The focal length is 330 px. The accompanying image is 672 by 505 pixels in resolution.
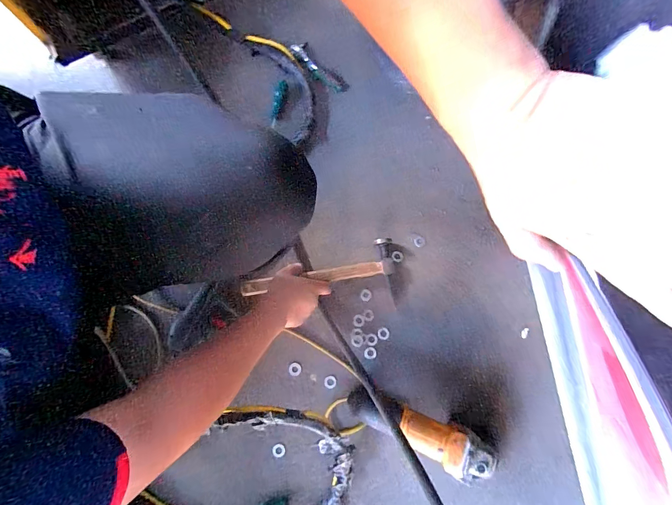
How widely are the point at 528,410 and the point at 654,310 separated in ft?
1.889

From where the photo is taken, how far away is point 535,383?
64.4 centimetres

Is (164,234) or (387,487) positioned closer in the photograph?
(164,234)

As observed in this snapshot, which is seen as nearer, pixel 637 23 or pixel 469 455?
pixel 637 23

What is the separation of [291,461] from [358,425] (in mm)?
144

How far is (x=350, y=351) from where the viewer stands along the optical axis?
2.151ft

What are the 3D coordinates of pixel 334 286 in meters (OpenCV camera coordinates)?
(-0.003, 0.070, 0.679)

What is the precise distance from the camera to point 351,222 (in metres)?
0.709

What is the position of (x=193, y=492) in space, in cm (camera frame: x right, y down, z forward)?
(-25.9, 43.8, 60.2)

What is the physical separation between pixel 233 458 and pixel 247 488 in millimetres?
58

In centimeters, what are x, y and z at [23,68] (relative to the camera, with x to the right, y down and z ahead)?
(-63.8, -37.5, 67.6)

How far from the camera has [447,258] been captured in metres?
0.700

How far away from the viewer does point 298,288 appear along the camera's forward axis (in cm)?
59.6

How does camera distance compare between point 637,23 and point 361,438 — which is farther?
point 361,438

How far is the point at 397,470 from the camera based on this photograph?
2.018 ft

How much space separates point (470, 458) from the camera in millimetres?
538

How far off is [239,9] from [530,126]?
2.460ft

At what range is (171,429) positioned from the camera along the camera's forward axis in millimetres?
383

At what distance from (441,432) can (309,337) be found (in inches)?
11.34

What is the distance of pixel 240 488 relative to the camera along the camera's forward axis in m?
0.611

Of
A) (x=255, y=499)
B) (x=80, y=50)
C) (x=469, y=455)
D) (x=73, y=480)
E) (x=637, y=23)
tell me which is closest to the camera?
(x=637, y=23)

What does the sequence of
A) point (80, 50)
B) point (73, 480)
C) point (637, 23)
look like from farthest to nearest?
point (80, 50)
point (73, 480)
point (637, 23)

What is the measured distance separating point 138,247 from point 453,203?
0.589m
